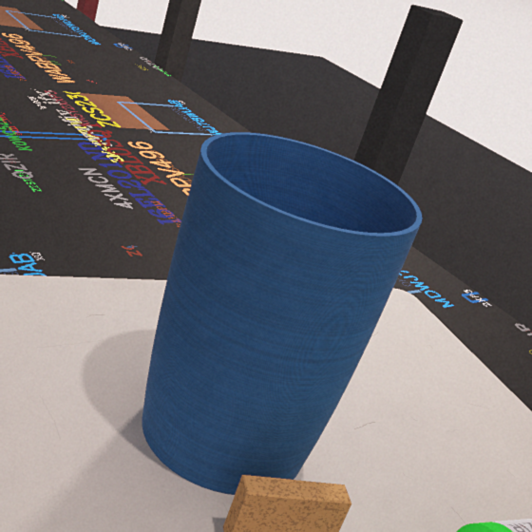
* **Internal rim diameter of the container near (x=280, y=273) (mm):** 111
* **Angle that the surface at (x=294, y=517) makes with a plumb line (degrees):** 0
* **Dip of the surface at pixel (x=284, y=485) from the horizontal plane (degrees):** 0
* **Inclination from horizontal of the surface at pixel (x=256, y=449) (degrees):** 85
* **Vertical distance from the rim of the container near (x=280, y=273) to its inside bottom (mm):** 165
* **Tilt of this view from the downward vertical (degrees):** 65
